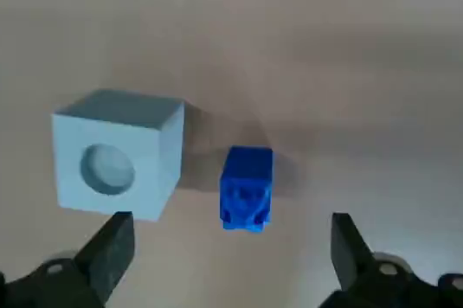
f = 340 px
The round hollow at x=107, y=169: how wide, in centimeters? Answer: Approx. 4.8cm.
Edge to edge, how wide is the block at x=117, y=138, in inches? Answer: Approx. 4.6in.
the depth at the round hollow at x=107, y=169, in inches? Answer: Approx. 11.7in.
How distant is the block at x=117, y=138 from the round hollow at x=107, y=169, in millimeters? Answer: Approx. 40mm.
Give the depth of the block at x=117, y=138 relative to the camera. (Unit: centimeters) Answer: Approx. 27.6cm.
